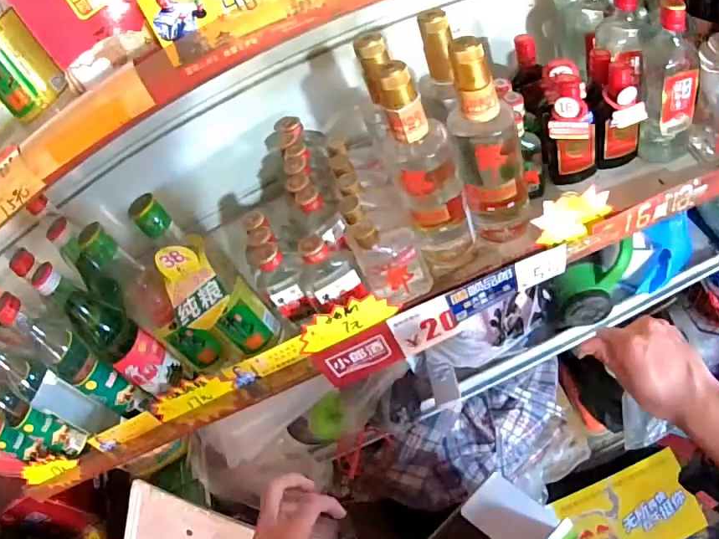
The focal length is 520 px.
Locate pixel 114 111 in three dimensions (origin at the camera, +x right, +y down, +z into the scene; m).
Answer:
(-0.168, -0.111, 0.312)

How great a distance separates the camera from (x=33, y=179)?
0.325 meters

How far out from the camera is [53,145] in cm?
31.2

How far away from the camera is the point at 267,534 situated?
15.63 inches

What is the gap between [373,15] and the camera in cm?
64.6

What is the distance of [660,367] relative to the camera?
1.257 ft

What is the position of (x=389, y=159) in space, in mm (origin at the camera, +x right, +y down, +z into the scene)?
(30, -118, 544)

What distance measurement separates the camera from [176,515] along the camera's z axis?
0.764 m

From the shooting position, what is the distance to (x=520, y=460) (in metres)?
0.959

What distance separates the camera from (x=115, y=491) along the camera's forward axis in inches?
44.33

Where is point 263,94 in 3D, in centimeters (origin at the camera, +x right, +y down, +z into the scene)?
(-13.8, -24.9, 69.4)

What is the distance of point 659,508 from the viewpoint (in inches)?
42.85

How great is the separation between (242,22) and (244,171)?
0.494 m
